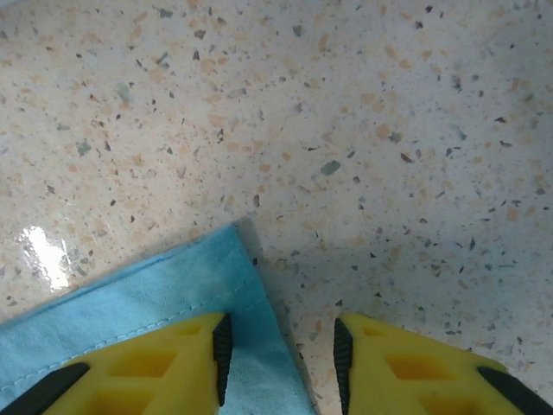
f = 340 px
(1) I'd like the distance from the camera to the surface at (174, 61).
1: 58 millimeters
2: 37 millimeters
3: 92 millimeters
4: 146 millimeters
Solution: 3: 92 millimeters
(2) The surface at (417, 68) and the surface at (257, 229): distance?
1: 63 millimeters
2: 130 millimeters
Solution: 1: 63 millimeters
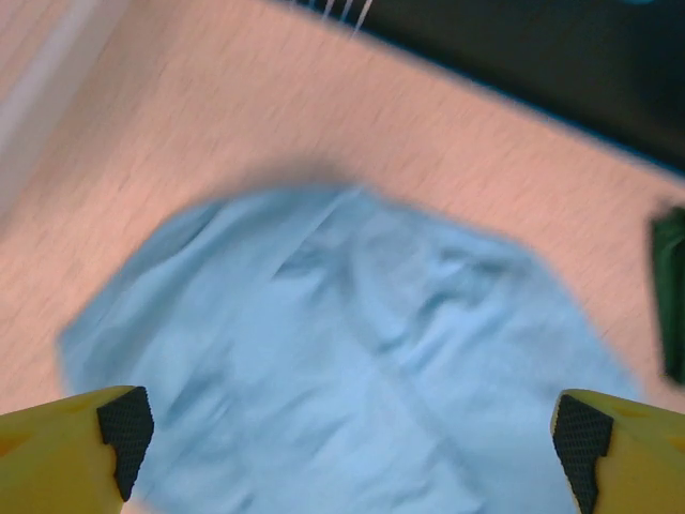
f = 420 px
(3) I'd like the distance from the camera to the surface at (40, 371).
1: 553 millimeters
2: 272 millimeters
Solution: 2: 272 millimeters
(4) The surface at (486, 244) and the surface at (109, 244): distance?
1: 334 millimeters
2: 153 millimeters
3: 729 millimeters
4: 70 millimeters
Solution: 1: 334 millimeters
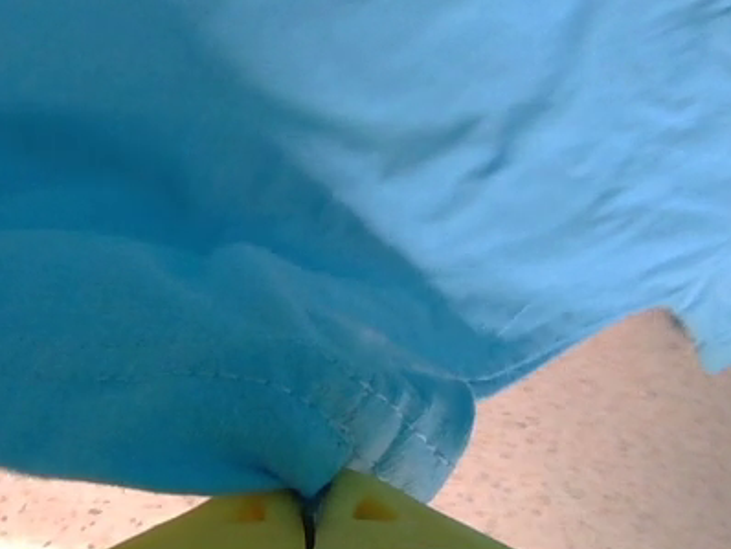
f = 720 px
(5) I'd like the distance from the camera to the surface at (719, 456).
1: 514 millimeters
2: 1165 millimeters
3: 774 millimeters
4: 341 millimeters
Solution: 1: 514 millimeters
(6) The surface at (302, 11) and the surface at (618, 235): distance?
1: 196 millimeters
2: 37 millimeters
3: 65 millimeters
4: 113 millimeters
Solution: 1: 196 millimeters
